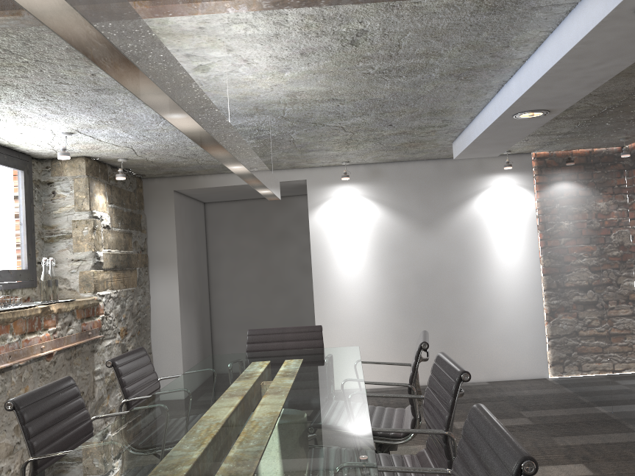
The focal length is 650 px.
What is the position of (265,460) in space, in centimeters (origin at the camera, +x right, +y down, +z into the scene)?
(-14, 60, 176)

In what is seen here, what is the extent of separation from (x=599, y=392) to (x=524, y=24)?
329 centimetres

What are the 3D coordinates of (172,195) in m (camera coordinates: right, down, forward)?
(-1.40, -0.41, 6.35)

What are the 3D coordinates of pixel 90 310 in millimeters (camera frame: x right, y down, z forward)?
(-1663, 533, 4827)

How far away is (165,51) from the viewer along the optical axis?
148cm

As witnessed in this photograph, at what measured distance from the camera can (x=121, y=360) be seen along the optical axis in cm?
319

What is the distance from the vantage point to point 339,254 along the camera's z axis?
6.26m

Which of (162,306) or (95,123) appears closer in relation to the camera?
(95,123)

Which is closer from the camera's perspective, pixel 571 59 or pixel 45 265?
pixel 571 59

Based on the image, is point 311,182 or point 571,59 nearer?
point 571,59

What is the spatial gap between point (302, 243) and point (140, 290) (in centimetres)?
220

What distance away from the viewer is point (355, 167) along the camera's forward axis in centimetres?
628

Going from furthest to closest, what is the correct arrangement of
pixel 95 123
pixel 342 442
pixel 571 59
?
pixel 95 123 > pixel 571 59 > pixel 342 442

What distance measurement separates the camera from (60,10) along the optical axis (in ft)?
3.21

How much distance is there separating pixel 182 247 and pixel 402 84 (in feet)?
12.1

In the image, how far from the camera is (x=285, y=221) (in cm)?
767

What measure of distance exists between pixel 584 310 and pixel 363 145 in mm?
2180

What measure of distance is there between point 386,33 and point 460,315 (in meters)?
4.02

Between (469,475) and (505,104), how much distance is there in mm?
2560

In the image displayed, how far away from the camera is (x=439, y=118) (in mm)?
4381

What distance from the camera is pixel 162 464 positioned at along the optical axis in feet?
5.87

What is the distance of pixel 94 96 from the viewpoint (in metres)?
3.37

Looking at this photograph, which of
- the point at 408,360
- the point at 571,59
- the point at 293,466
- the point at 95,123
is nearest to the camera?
the point at 293,466
